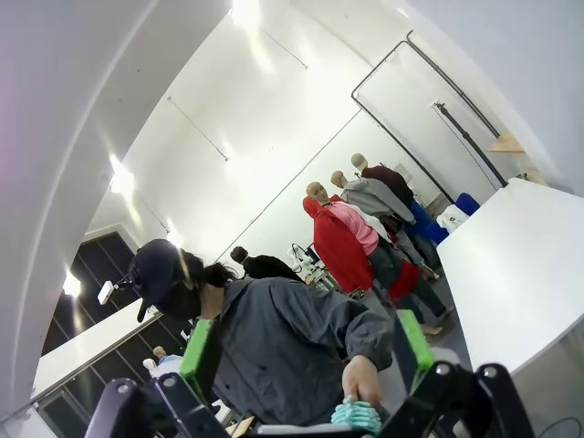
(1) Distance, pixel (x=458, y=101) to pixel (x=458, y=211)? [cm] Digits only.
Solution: 160
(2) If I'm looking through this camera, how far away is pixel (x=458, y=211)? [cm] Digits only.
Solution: 220
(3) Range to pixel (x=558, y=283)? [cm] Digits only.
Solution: 63
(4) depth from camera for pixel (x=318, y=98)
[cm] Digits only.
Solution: 432
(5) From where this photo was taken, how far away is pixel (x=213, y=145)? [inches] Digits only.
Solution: 191
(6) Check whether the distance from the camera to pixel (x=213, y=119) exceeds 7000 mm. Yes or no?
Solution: no
